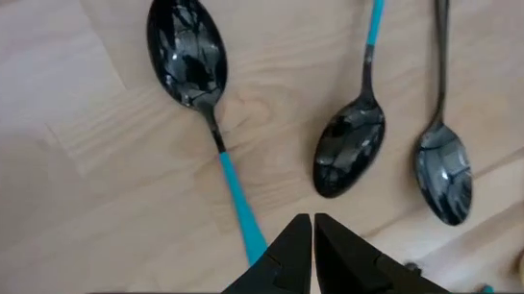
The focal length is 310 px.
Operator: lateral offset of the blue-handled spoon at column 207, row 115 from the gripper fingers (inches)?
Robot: Roughly 1.9 in to the left for the blue-handled spoon at column 207, row 115.
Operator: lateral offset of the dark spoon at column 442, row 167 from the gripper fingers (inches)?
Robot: Roughly 3.7 in to the right for the dark spoon at column 442, row 167.
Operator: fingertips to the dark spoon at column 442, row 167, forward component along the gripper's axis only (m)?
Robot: 0.095 m ahead.
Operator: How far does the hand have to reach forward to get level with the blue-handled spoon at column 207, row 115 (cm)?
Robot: I'd say 6.3 cm.
